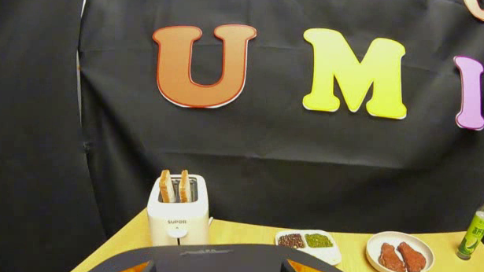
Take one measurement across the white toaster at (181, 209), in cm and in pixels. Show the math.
Real span ≈ 11.6 cm
Opposite edges: (147, 211), (208, 209)
Span in pixels = √((208 − 147)² + (211 − 209)²) = 61 px
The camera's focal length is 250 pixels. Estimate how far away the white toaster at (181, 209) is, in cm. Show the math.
Depth = focal length × real span / span in pixels = 250 × 11.6 / 61 = 47.5 cm
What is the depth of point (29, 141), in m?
0.579
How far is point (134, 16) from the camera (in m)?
0.633
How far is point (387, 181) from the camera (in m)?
0.654
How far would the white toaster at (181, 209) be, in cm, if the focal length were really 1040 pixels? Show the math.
Depth = focal length × real span / span in pixels = 1040 × 11.6 / 61 = 197.8 cm
